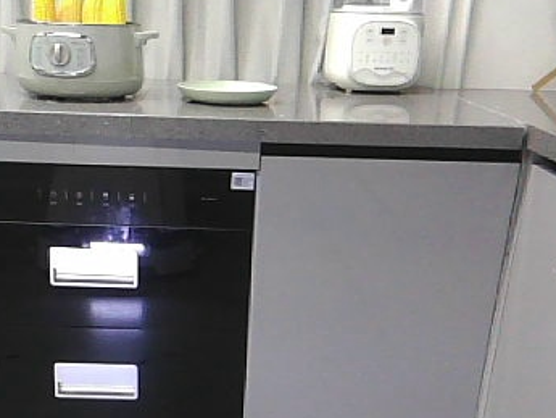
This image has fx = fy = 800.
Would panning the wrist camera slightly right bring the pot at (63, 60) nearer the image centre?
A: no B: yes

A

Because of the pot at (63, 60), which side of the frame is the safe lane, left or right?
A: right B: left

A

